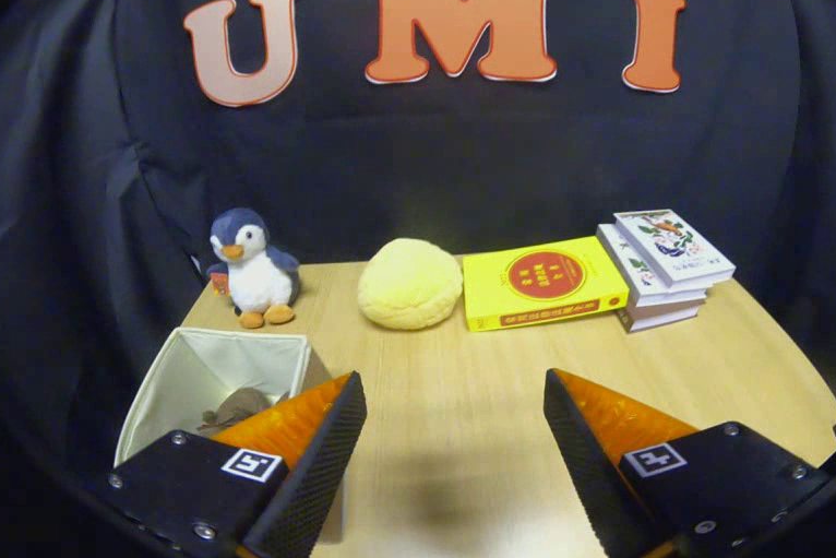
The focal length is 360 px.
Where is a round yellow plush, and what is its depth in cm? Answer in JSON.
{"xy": [408, 285], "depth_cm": 50.6}
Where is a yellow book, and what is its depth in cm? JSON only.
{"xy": [549, 282], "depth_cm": 57.2}
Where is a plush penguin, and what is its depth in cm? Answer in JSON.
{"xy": [263, 269], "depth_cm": 54.0}
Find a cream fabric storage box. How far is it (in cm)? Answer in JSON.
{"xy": [210, 361], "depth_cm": 35.0}
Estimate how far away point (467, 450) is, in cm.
35.4
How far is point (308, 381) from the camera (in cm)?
30.3
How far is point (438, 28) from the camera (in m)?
0.558
